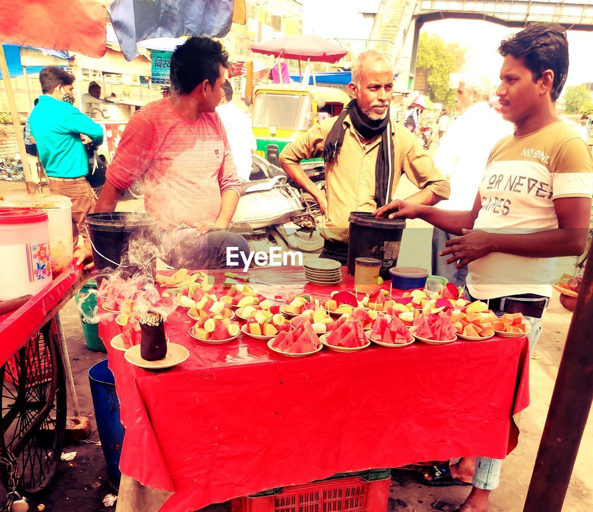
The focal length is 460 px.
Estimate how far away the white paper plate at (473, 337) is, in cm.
202.3
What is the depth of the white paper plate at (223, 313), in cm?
206.1
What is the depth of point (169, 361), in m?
1.637
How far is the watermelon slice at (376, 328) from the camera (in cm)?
194.5
